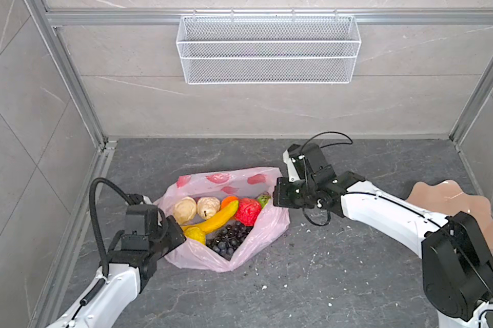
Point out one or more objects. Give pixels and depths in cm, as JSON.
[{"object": "white wire mesh basket", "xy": [230, 57], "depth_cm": 95.2}]
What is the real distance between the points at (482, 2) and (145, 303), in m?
1.102
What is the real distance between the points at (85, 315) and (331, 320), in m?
0.566
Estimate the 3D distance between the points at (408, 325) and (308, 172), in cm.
44.3
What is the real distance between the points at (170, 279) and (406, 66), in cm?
86.6
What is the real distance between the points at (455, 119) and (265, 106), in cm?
62.5
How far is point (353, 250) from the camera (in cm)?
97.8
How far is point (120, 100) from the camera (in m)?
1.156
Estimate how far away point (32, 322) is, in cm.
90.6
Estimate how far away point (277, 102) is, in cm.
116.2
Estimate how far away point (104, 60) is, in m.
1.049
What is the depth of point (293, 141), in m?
1.226
